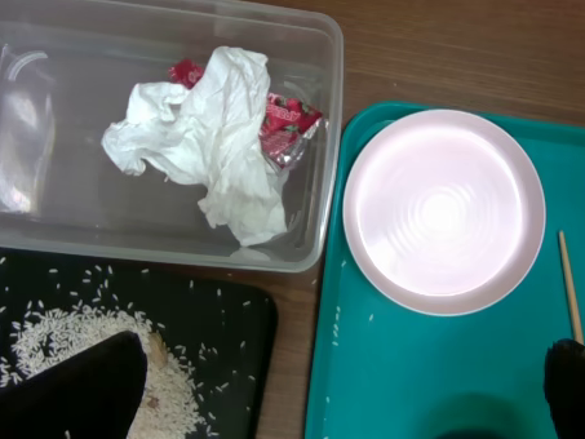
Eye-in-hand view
Along where the gripper points, the separation between its tips and the bowl near [444, 212] is 11.2 in.
To line the gripper up with the teal tray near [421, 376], it should move 2.7 in to the right and 9.4 in down.
Taken left-right from the claw, the bowl near [444, 212] is located 3.6 in to the right.
